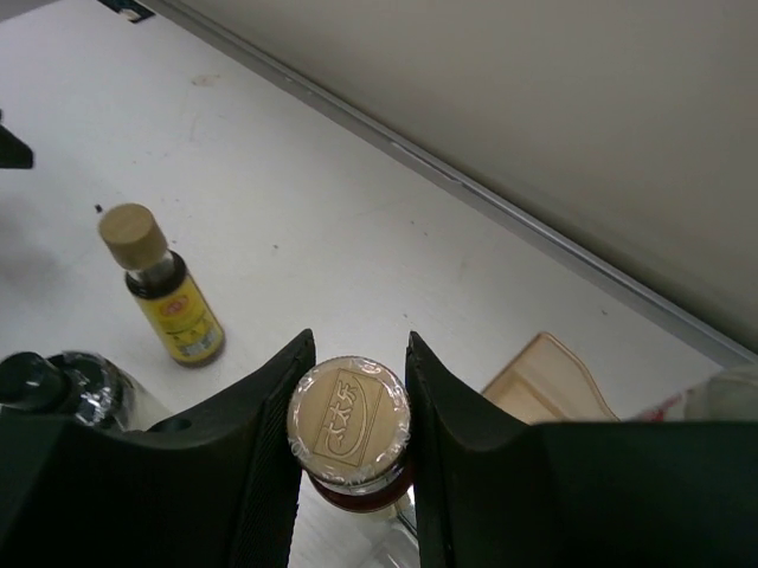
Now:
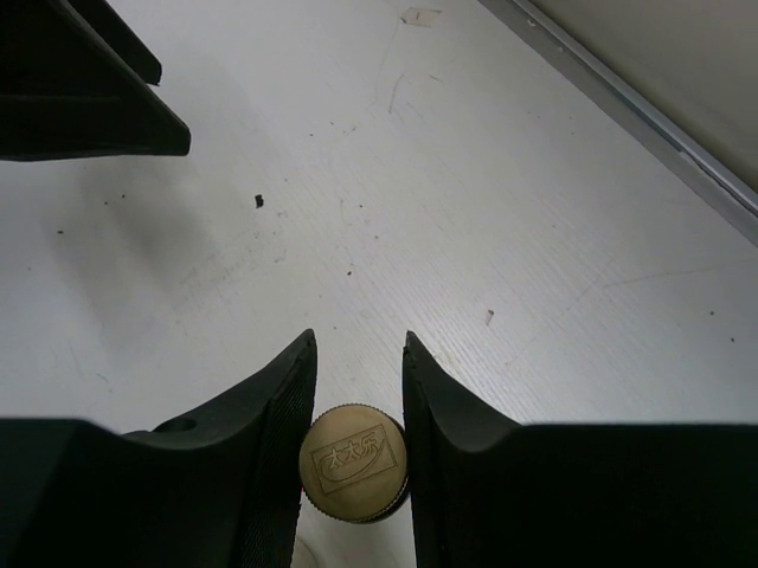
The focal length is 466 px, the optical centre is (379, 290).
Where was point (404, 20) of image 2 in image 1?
[194, 83]
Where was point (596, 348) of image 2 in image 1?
[345, 254]
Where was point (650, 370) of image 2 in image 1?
[380, 259]
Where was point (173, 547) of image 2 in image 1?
on the gripper
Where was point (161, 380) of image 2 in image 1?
[34, 336]
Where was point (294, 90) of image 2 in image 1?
[116, 135]
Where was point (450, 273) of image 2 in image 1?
[245, 229]
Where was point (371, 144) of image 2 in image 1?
[180, 162]
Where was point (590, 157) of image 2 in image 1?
[330, 150]
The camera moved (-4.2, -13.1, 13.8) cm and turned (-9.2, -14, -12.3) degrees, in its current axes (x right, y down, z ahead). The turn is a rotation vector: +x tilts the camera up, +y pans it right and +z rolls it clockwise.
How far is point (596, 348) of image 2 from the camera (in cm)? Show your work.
In image 1: (345, 254)
Lens distortion: small
With the camera's turn undone = (345, 254) rotated by (9.2, 14, 12.3) degrees = (477, 182)
Disparity in y = 182 − 348 = -166 px
Pixels from centre = 182 − 290 = -108 px
Depth = (focal length × move down − pixels from centre × move ahead) ÷ disparity = (466 × (-13.1) − (-108) × 13.8) ÷ (-166) = (-6104.6 − (-1490.4)) ÷ (-166) = -4614.2 ÷ (-166) = 27.8 cm
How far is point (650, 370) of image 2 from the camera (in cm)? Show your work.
In image 1: (380, 259)
Lens distortion: small
With the camera's turn undone = (380, 259) rotated by (9.2, 14, 12.3) degrees = (513, 194)
Disparity in y = 194 − 370 = -176 px
Pixels from centre = 194 − 290 = -96 px
Depth = (focal length × move down − pixels from centre × move ahead) ÷ disparity = (466 × (-13.1) − (-96) × 13.8) ÷ (-176) = (-6104.6 − (-1324.8)) ÷ (-176) = -4779.8 ÷ (-176) = 27.2 cm
